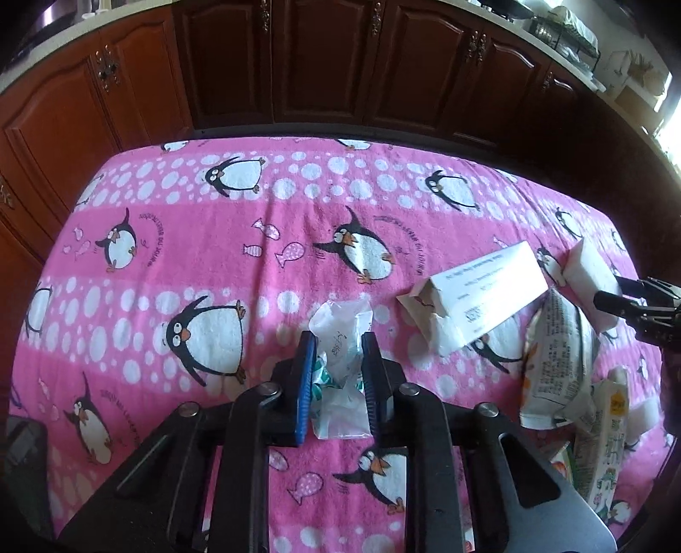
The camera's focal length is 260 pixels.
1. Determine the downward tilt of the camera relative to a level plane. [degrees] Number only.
61
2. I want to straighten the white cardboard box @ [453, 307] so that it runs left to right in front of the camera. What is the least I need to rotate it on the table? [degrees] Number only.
21
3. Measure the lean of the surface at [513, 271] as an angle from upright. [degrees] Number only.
85
